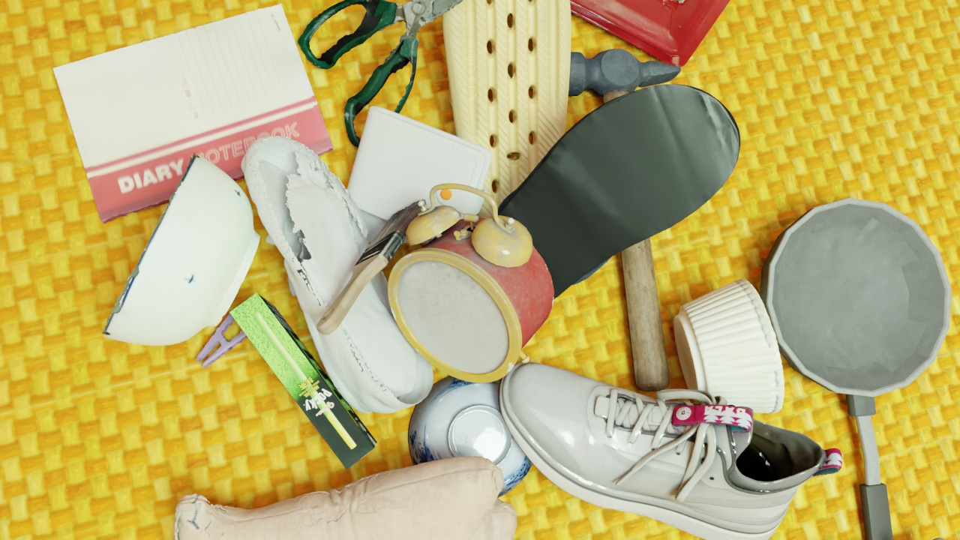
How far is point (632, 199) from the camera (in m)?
0.53
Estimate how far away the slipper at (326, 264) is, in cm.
56.5
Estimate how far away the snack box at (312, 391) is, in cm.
55.4
